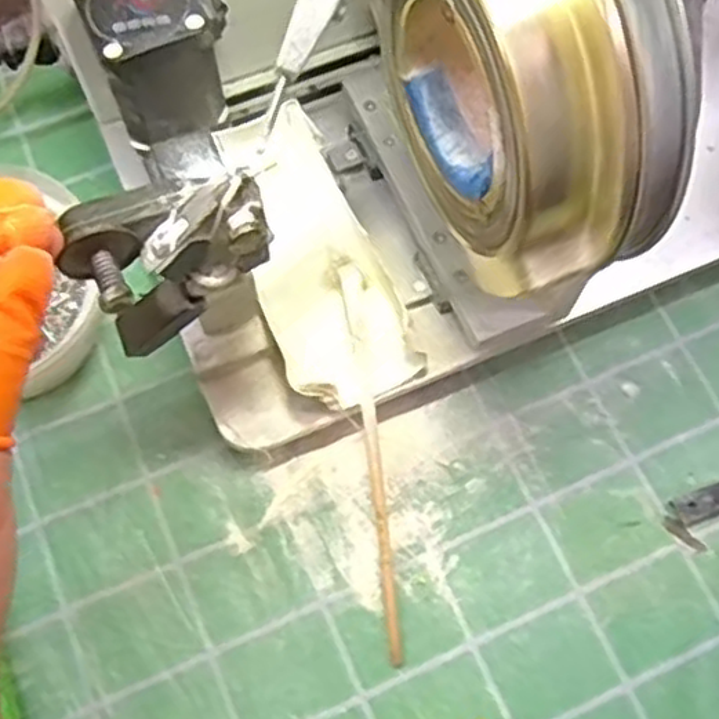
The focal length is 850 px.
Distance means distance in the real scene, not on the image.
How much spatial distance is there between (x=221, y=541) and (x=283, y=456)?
0.043 m

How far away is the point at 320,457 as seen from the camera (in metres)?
0.361

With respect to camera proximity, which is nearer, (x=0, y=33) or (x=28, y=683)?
(x=28, y=683)

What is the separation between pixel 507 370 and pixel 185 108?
17.6cm

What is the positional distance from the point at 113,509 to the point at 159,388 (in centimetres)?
5.5

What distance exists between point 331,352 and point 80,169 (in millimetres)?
171

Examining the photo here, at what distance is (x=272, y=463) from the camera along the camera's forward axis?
351 millimetres

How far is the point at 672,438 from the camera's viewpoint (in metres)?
0.366

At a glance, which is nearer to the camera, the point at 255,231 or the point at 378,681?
the point at 255,231

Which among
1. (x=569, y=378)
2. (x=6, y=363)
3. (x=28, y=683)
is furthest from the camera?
(x=569, y=378)

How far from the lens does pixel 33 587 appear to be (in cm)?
34.0

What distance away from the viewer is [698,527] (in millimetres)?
352

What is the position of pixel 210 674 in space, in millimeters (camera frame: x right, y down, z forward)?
(-58, 123, 329)

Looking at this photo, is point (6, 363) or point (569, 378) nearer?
point (6, 363)

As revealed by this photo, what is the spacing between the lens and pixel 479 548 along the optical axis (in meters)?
0.348

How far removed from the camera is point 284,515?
13.79 inches

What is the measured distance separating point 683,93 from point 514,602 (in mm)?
212

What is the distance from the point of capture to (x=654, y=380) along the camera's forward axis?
0.376 m

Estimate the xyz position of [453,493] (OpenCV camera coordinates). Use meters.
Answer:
(0.040, 0.057, 0.357)

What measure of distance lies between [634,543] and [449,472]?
0.081 m

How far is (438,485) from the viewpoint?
0.358 meters

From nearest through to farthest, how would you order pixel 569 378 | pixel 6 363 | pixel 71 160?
pixel 6 363 < pixel 569 378 < pixel 71 160

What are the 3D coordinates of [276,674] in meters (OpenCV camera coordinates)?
(-0.033, 0.124, 0.331)
